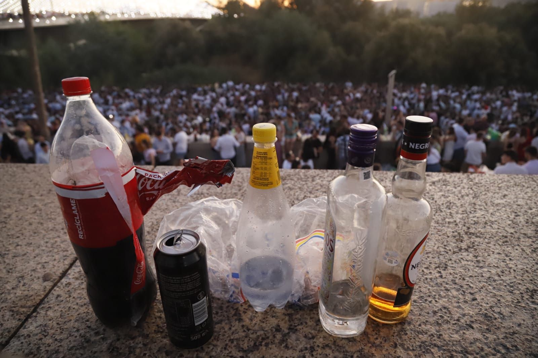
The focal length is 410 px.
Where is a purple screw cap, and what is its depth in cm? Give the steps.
Location: (362, 145)
Edge pixels: (359, 166), (364, 124)
Span in the image = √((364 - 359)² + (166 - 124)²) = 42 px
Physical span ≈ 5.0 cm
Depth = focal length · physical span / span in the image = 410 · 5.0 / 42 = 48.8 cm
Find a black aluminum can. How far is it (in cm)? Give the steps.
Location: (184, 288)
Edge pixels: (176, 230), (193, 347)
Span in the image = √((193 - 176)² + (347 - 230)²) = 118 px
Physical span ≈ 15.0 cm
Depth = focal length · physical span / span in the image = 410 · 15.0 / 118 = 52.1 cm
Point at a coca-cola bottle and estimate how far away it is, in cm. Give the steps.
Location: (102, 208)
Edge pixels: (71, 79), (127, 322)
Span in the image = √((127 - 71)² + (322 - 79)²) = 249 px
Physical span ≈ 32.6 cm
Depth = focal length · physical span / span in the image = 410 · 32.6 / 249 = 53.7 cm
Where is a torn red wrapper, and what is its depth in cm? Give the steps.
Location: (181, 178)
Edge pixels: (138, 190), (233, 165)
Span in the image = √((233 - 138)² + (190 - 165)²) = 98 px
Physical span ≈ 13.1 cm
Depth = focal length · physical span / span in the image = 410 · 13.1 / 98 = 54.8 cm
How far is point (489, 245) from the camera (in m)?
0.780
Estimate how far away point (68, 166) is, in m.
0.533
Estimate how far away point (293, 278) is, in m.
0.655
